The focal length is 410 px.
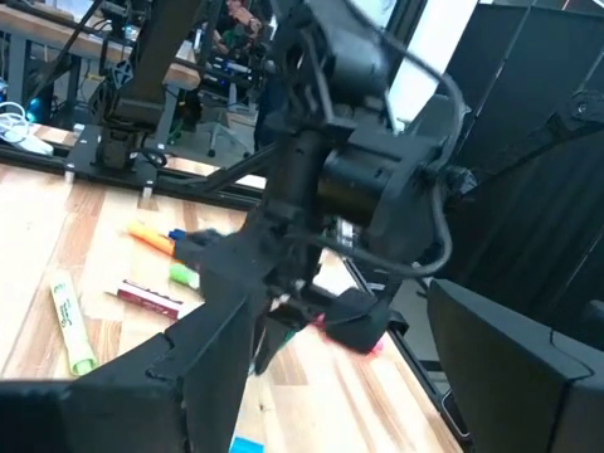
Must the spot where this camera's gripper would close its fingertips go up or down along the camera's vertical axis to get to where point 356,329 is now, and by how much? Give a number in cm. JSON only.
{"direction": "down", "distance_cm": 5.1}

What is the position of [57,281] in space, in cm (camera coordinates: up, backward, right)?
(-5.1, -38.1, -22.9)

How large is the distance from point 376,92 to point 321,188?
0.287 ft

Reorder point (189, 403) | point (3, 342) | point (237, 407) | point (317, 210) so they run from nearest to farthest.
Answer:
point (189, 403)
point (237, 407)
point (317, 210)
point (3, 342)

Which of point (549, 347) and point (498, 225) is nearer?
point (549, 347)

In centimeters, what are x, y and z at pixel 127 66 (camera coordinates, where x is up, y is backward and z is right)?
(21.4, -54.6, -23.2)

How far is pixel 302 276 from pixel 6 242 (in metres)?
0.336

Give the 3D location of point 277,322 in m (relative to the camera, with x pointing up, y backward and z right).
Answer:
(-0.074, -0.311, -0.019)

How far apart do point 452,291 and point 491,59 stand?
116.47 inches

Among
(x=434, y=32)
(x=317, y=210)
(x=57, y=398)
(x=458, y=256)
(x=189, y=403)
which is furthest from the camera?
(x=434, y=32)

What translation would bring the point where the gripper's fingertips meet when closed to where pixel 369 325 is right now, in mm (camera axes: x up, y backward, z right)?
(-48, -172, 35)

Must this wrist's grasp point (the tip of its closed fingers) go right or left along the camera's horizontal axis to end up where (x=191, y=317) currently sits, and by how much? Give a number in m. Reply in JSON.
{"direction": "left", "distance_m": 0.034}

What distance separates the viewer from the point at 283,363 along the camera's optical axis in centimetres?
41.4

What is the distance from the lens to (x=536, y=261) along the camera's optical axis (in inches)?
84.68

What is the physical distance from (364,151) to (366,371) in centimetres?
28.6

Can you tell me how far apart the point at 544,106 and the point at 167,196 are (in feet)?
7.600

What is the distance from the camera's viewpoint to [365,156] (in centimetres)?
24.8

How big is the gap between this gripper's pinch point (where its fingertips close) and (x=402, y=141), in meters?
0.154

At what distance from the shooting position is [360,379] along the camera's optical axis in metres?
0.430

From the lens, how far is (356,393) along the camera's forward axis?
0.412 meters

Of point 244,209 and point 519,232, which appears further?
point 519,232

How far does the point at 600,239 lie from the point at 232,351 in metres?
2.307

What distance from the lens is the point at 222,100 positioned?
3.383 m

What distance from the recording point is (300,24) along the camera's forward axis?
0.281m

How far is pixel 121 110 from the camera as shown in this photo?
21.86 inches

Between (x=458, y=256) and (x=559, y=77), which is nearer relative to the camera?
(x=559, y=77)

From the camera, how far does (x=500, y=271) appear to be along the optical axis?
234.4cm
